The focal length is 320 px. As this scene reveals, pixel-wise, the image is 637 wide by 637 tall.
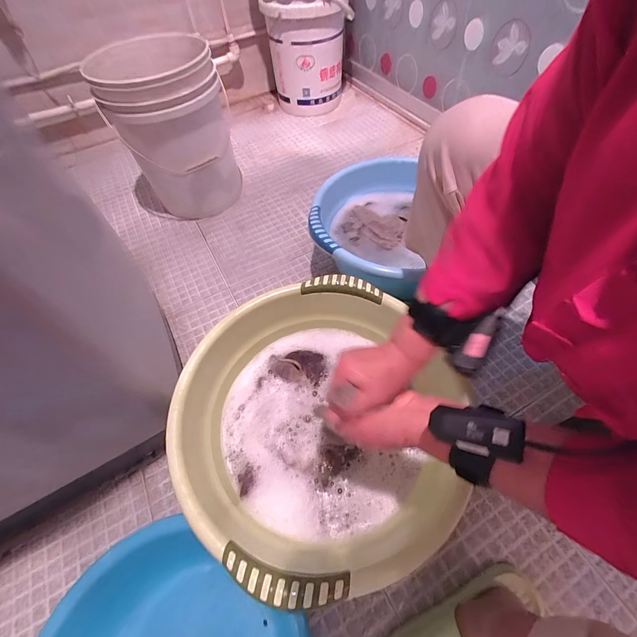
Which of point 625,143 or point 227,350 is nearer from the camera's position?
point 625,143

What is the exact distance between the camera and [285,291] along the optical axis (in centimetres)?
58.0

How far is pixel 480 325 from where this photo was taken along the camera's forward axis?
0.35 meters

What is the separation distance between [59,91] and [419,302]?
1418mm

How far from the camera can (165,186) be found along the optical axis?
2.824 feet

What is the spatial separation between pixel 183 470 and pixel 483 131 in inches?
22.74

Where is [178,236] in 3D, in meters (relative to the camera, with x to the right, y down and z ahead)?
(-0.418, -0.244, 0.941)

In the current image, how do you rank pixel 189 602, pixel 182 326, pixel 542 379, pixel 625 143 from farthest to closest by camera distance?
pixel 182 326 → pixel 542 379 → pixel 189 602 → pixel 625 143

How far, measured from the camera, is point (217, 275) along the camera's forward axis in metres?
0.85

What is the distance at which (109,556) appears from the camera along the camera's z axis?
0.43m

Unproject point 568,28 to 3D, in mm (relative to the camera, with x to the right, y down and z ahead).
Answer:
(548, -635, 691)

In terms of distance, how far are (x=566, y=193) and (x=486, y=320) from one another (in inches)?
5.96

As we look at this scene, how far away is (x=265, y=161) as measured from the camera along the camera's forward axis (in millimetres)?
1117

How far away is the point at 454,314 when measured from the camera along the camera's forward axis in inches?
13.42

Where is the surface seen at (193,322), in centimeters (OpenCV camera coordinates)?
(-30.6, 1.1, 76.9)

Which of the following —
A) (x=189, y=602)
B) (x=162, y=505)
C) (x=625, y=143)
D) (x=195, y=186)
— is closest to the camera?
(x=625, y=143)

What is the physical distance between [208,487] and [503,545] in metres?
0.48

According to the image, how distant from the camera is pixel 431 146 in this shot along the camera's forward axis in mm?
396

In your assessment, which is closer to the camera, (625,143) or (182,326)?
(625,143)

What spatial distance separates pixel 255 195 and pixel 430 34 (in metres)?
0.73

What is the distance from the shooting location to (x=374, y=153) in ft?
3.73

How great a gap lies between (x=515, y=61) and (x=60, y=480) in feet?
4.29

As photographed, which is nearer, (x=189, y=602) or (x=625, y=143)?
(x=625, y=143)
